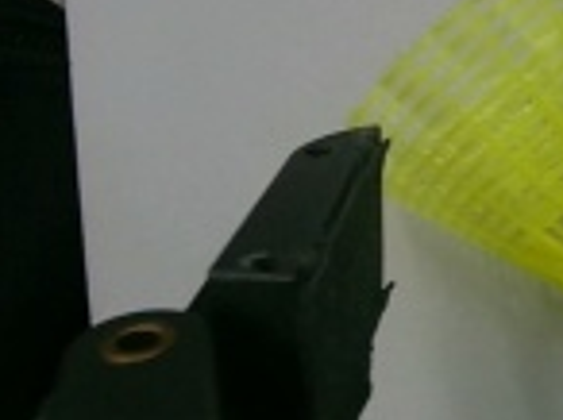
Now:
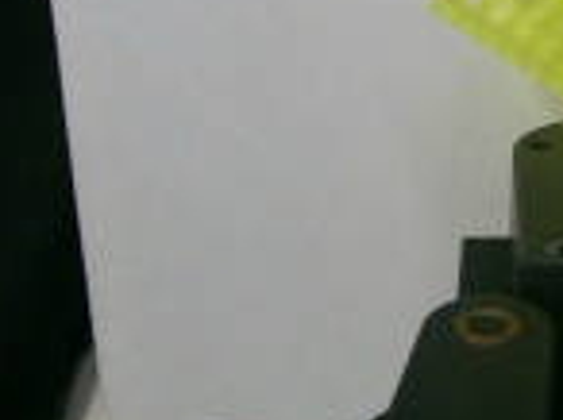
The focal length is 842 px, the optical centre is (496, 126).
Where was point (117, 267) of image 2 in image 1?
[118, 313]
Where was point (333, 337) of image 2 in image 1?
hidden
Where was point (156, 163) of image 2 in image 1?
[156, 232]
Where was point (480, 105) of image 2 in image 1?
hidden
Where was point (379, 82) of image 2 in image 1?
hidden
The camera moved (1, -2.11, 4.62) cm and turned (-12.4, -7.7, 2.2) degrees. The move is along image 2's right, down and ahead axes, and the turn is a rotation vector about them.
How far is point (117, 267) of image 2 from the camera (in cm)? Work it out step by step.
In image 1: (118, 313)
Lens distortion: small
Without the rotation = (118, 313) rotated by (12.4, 7.7, -2.2) degrees = (258, 134)
Shift in x = 258 - 117 = 141 px
Pixels from centre = 258 - 496 = -238 px
Depth = (focal length * move right - pixels from centre * move ahead) / shift = (842 * 1 - (-238) * 4.62) / 141 = (842 - (-1099.56)) / 141 = 1941.56 / 141 = 13.8 cm
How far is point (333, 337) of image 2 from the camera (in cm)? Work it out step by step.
In image 1: hidden, so can't triangulate
Estimated depth ~ 12.7 cm
